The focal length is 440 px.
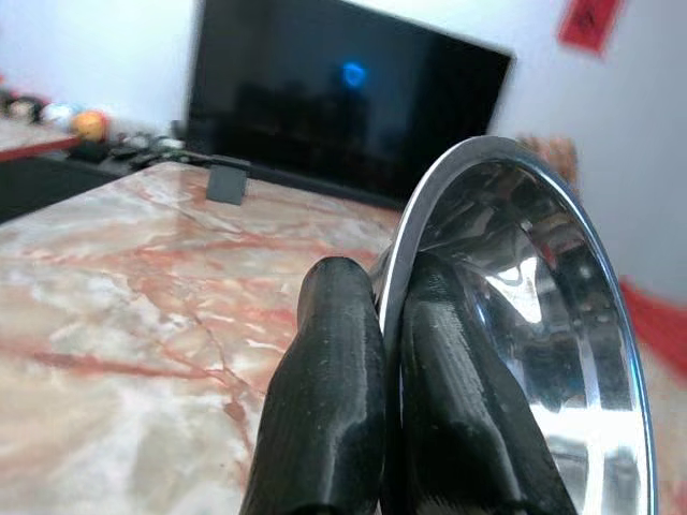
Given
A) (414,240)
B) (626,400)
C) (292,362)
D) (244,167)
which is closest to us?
(292,362)

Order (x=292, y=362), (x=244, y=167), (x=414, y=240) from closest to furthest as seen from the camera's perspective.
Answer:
(x=292, y=362), (x=414, y=240), (x=244, y=167)

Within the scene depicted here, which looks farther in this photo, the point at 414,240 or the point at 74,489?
the point at 74,489

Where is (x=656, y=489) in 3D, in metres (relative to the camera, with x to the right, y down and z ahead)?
(0.110, 0.083, 0.154)

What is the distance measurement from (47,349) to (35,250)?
0.189 meters

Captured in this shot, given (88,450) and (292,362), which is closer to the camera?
(292,362)

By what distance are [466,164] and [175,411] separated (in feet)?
0.918

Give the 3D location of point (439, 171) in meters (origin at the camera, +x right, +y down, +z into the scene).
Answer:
(0.022, -0.020, 0.102)

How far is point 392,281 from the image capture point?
8.1cm

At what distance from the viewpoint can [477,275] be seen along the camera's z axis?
17.2cm

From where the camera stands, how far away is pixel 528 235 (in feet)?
0.558

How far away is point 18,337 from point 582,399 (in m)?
0.385

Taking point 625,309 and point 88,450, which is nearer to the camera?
point 625,309

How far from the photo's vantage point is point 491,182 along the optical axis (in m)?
0.142

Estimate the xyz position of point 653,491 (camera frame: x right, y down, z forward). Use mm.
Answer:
(107, 82, 151)

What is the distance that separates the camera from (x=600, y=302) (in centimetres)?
17.4

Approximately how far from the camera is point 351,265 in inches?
3.44

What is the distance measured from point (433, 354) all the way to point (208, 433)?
10.82 inches

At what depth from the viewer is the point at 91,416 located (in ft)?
0.934

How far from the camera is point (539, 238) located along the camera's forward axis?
0.171 meters

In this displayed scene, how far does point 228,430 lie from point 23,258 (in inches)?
12.39

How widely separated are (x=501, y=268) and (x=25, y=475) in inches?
10.76

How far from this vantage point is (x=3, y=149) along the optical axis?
2.559ft
